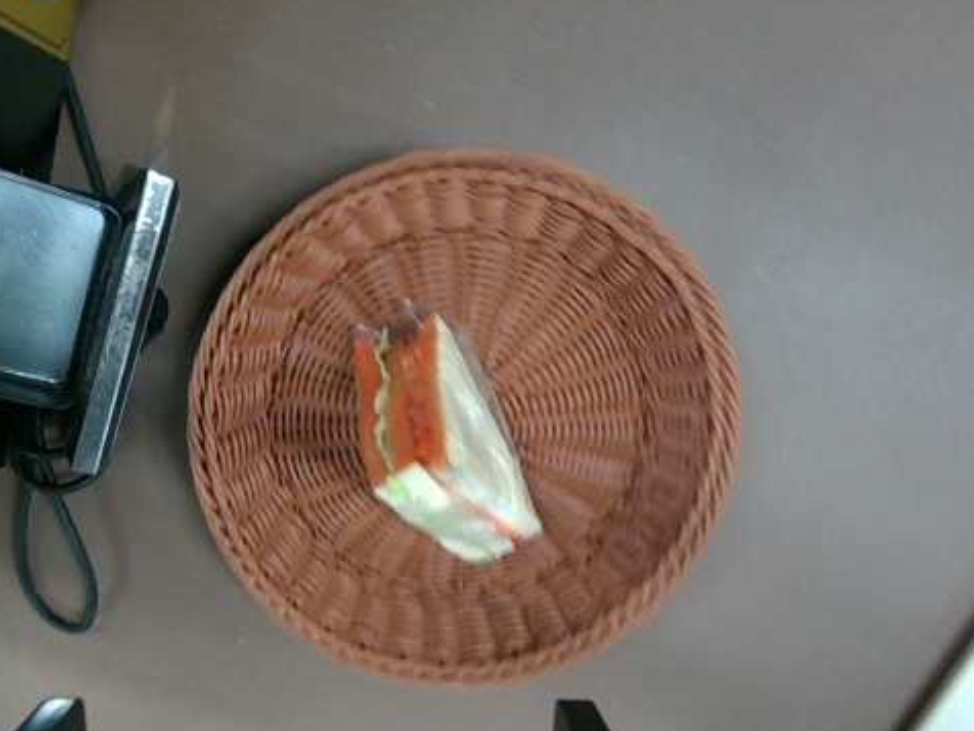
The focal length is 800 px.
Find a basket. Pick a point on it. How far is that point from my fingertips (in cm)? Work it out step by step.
Where the fingertips would meet: pixel (327, 711), depth ≈ 16.3 cm
Basket: pixel (627, 306), depth ≈ 43.4 cm
Forward = object depth - fingertip depth = 43.4 - 16.3 = 27.1 cm
Right of the fingertips ≈ 14.4 cm
Down from the fingertips ≈ -13.5 cm
Total distance = √(forward² + right² + down²) = √(27.1² + 14.4² + (-13.5)²) = 33.5 cm
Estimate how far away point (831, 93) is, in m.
0.424
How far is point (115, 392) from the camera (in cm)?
39.0
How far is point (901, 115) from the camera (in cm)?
42.7
